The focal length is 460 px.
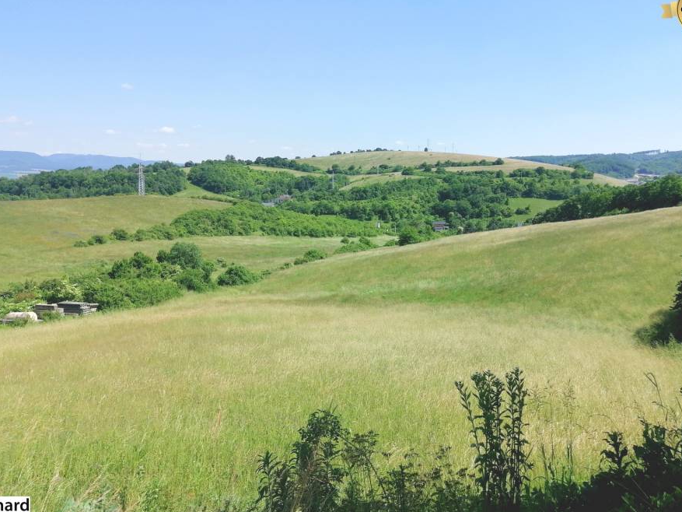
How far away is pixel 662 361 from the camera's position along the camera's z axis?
14.3m

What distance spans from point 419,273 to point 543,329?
21.2m

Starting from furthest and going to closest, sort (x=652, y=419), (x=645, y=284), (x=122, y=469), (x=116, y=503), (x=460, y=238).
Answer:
(x=460, y=238), (x=645, y=284), (x=652, y=419), (x=122, y=469), (x=116, y=503)

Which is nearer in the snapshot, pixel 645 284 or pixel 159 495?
pixel 159 495

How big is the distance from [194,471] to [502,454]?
354 cm

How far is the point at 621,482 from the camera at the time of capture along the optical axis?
3.34 m

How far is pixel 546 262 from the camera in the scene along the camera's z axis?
37.8 metres

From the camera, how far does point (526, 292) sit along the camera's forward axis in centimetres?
3274

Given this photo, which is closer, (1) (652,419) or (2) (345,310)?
(1) (652,419)

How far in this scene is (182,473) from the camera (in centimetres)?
534

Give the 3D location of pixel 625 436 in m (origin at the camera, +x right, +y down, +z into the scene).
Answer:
(4.05, 2.56, 6.52)

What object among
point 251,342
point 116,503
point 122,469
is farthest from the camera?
point 251,342

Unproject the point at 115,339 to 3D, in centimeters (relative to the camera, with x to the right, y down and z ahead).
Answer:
(-797, 296, 1635)

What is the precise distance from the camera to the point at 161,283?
42933 mm

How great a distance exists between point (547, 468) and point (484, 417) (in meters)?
2.13

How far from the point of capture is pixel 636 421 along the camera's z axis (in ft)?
23.2

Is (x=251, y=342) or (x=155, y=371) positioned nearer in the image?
(x=155, y=371)

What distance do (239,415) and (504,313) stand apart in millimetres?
24135

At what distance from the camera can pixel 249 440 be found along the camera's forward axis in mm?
6371

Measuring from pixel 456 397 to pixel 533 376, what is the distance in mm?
3035

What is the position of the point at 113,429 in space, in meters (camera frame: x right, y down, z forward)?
(-3.21, 2.46, 6.55)

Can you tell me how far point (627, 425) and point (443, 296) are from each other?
2920 cm

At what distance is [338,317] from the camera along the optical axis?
2543 cm
